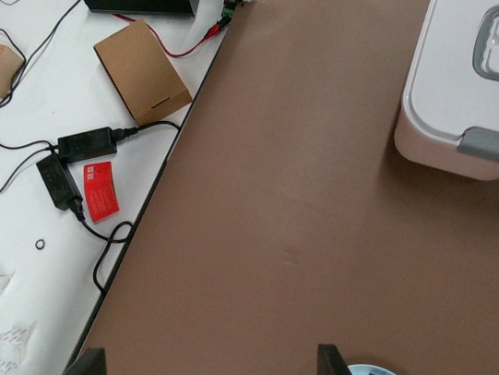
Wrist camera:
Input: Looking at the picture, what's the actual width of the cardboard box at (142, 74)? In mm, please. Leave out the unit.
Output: 109
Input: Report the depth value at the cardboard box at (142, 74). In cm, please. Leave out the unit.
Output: 64.4
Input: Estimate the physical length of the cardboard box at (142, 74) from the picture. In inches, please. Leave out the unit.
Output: 7.1
